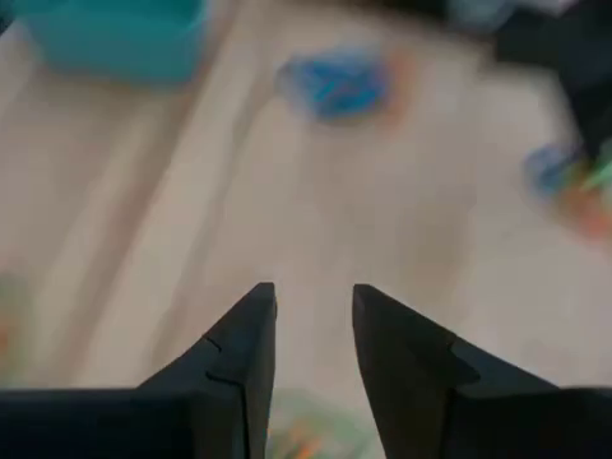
Now find how far the point at column 180, row 323 is from the point at column 376, row 40. Answer in mm. Just the number. -> 332
The point at column 429, row 343 and the point at column 92, row 163: which is further from the camera? -> point at column 92, row 163
Could you tell me how far apart the point at column 429, row 343 and the point at column 31, row 298 really are in mm? Just the number. -> 260
Estimate the camera's range to the point at column 376, row 40. Answer in mm. Just the number. -> 419
